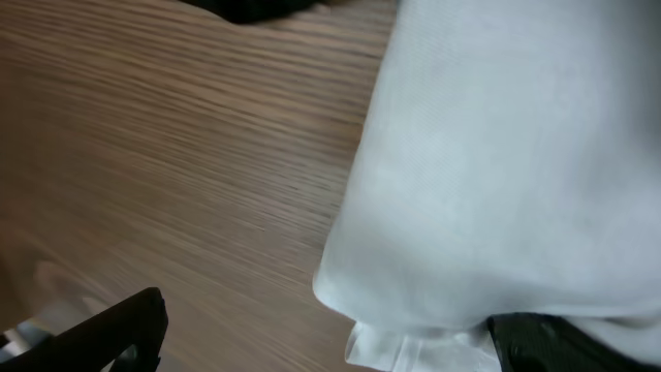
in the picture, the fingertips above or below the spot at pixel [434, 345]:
Above
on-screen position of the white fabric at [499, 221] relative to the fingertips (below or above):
Above
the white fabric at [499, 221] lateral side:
Right
